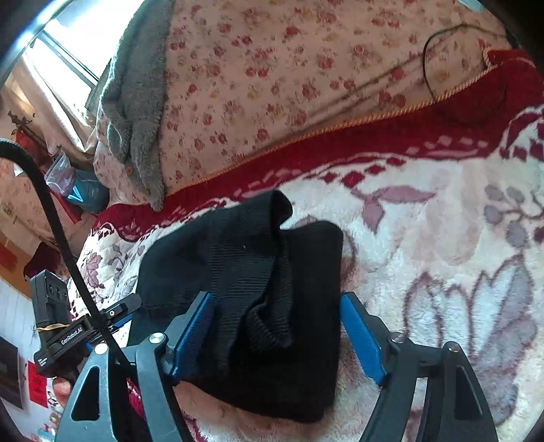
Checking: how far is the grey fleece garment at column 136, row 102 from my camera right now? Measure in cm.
38.3
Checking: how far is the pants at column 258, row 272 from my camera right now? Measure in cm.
12.1
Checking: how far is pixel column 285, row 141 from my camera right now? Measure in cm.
34.1
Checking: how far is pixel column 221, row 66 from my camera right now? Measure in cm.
31.5
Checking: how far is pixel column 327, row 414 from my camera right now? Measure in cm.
9.9
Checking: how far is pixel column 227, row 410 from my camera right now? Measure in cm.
13.4
